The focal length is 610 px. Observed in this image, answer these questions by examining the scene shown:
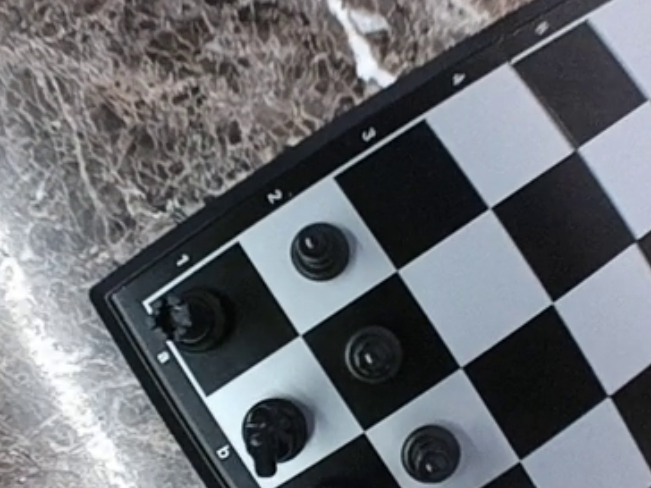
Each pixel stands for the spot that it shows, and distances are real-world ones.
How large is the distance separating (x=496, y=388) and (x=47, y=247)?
148mm

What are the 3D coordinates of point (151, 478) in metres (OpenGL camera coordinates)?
(-0.055, -0.073, -0.178)

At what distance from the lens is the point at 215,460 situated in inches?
6.36

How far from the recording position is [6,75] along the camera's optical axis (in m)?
0.200

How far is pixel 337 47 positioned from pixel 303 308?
8.7cm

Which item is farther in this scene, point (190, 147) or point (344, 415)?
point (190, 147)

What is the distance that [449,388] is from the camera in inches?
6.31

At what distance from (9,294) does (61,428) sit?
0.161 ft

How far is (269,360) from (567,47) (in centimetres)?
12.9

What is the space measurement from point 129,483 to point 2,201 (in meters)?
0.106

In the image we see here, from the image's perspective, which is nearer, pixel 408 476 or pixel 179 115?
pixel 408 476

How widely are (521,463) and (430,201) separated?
0.253 ft

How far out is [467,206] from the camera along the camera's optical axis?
167mm

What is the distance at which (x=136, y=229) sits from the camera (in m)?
0.189

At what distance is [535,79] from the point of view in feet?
0.562

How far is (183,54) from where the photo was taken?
7.73 inches

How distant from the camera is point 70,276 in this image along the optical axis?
0.618 feet

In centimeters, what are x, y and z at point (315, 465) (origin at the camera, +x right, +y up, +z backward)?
(-0.2, -6.0, -16.0)

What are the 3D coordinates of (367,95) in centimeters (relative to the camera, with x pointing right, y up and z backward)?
(1.3, 4.7, -19.0)

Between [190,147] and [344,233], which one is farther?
[190,147]

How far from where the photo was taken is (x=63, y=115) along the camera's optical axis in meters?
0.196
